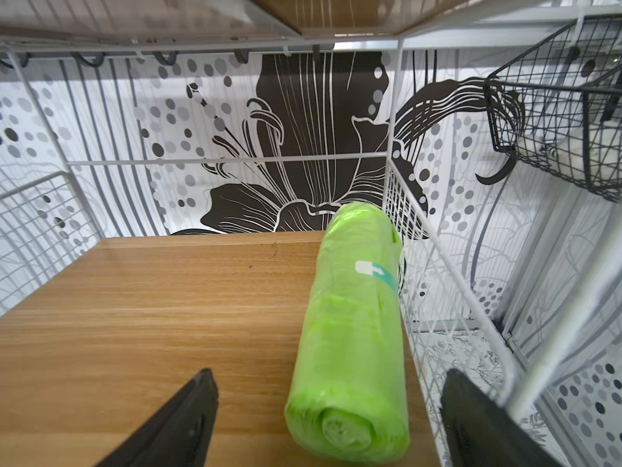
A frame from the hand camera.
A straight line from the crinkly light green roll at [346, 336] to the spot at [197, 418] would be 6 cm long.
A straight line from the spot at [301, 197] to the spot at [598, 349] would be 44 cm long.
A straight line from the spot at [54, 156] to the spot at [301, 379] would be 45 cm long.
